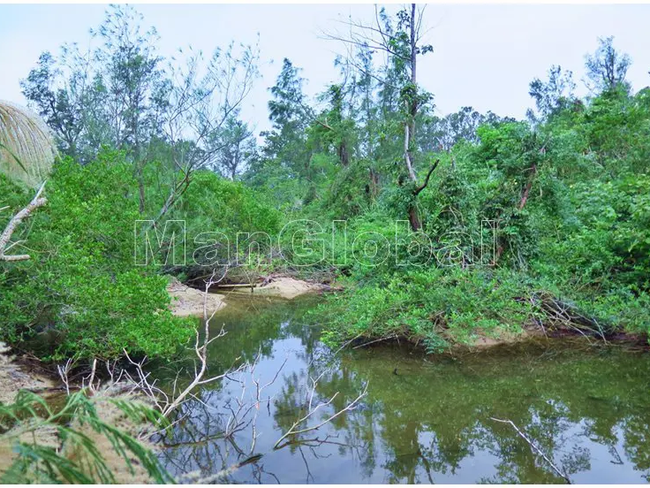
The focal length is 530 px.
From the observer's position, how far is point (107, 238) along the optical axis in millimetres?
6685

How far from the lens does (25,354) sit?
20.0 feet

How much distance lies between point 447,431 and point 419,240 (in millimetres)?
4644

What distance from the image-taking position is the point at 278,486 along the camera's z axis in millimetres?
3040

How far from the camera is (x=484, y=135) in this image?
11.4 m

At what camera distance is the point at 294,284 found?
13.4 metres

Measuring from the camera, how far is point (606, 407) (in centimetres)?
534

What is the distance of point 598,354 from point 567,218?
335cm

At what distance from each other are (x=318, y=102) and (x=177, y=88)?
8062mm

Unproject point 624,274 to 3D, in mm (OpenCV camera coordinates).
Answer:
(4339, 441, 7831)

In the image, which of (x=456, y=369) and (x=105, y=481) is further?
(x=456, y=369)

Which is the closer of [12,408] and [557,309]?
[12,408]

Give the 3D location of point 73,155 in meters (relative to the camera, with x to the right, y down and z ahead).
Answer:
(-6.05, -2.14, 12.75)

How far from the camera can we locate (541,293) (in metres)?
7.87

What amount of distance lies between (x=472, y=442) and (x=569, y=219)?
619 cm

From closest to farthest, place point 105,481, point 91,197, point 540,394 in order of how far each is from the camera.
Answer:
1. point 105,481
2. point 540,394
3. point 91,197

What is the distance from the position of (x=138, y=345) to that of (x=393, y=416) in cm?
289

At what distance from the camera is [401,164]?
10.3 meters

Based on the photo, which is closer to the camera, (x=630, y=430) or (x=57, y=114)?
(x=630, y=430)

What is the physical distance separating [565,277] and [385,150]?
11000mm

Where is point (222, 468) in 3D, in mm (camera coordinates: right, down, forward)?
(-820, 1797, 4277)

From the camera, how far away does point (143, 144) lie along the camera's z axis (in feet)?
43.7

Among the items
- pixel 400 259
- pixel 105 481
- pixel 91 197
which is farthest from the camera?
pixel 400 259
